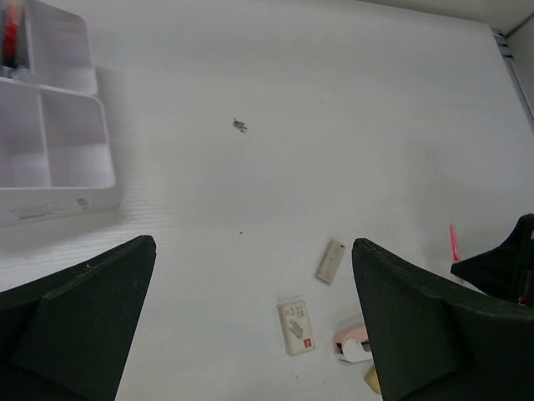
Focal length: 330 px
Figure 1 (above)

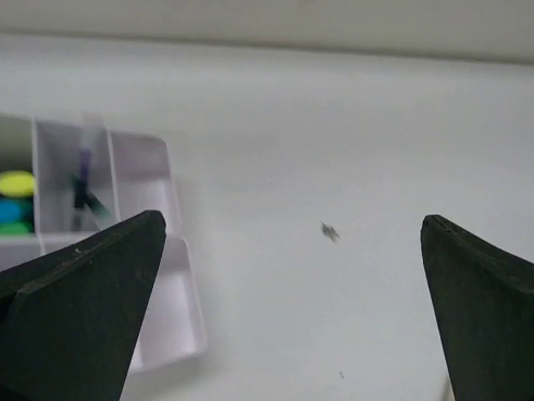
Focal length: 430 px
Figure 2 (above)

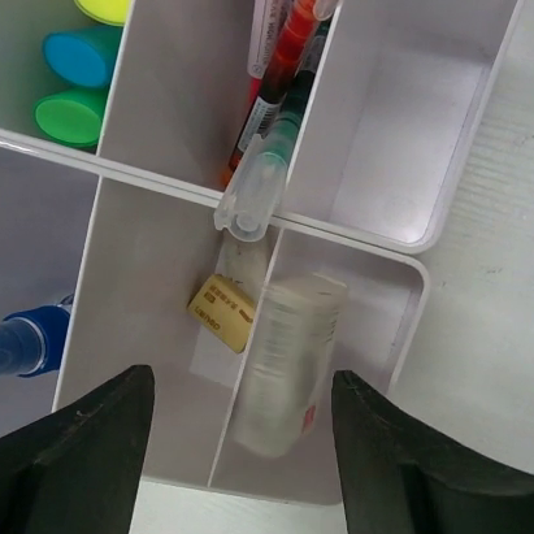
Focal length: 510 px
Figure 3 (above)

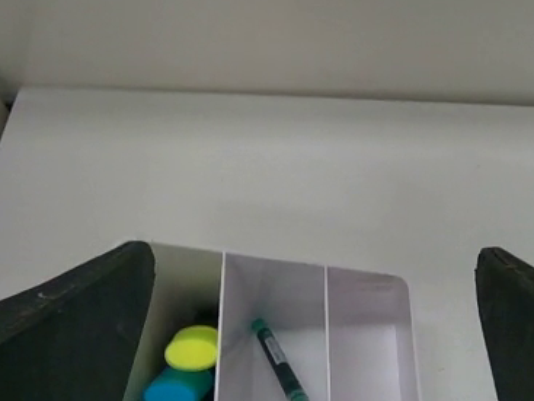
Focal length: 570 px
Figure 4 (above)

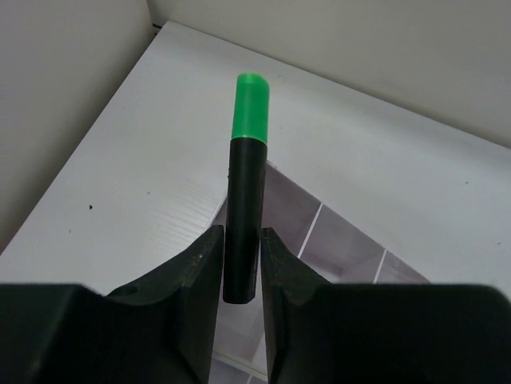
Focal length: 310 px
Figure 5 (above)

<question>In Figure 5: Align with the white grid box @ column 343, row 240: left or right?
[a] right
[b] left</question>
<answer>a</answer>
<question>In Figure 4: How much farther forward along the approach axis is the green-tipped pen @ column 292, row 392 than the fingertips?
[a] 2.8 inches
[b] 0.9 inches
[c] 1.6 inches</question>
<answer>b</answer>
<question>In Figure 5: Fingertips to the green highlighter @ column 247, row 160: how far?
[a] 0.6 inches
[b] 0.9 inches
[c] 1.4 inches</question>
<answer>c</answer>
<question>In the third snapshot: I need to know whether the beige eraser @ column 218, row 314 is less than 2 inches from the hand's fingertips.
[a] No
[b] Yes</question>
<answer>a</answer>
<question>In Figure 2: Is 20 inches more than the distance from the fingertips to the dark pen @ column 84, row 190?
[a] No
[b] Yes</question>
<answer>b</answer>
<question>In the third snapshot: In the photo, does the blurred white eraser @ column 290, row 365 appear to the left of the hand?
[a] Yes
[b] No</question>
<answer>b</answer>
